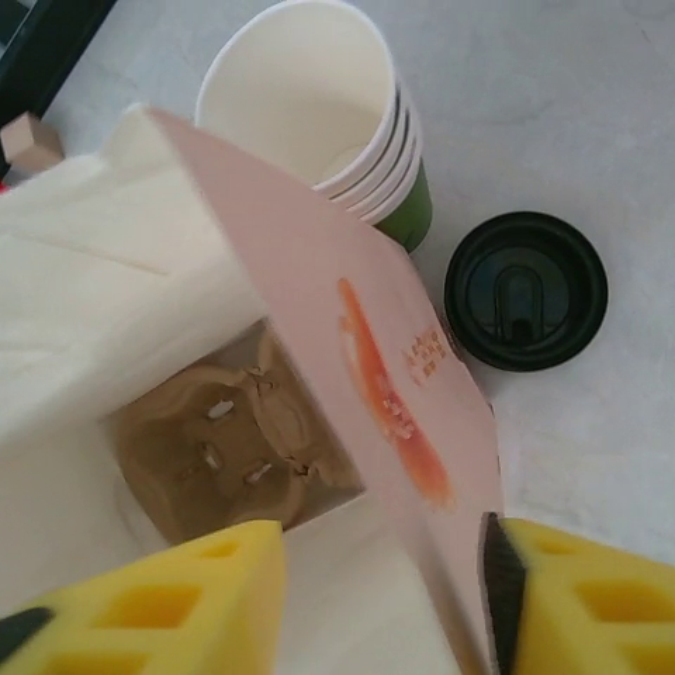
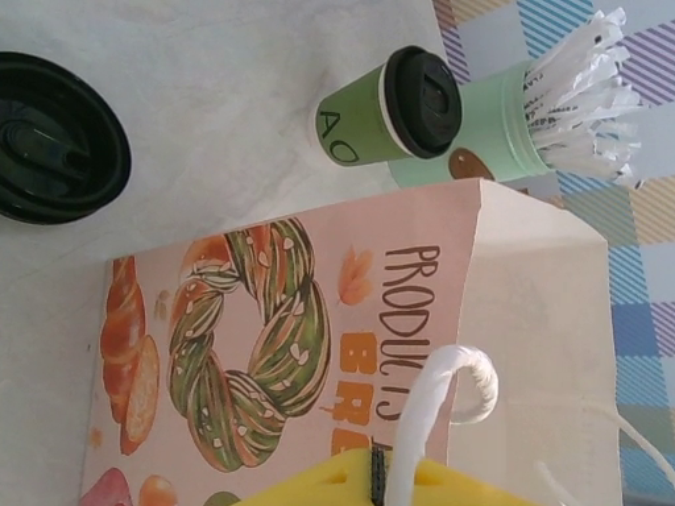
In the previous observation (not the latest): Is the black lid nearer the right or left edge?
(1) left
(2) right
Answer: 2
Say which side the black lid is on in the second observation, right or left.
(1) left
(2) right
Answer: 1
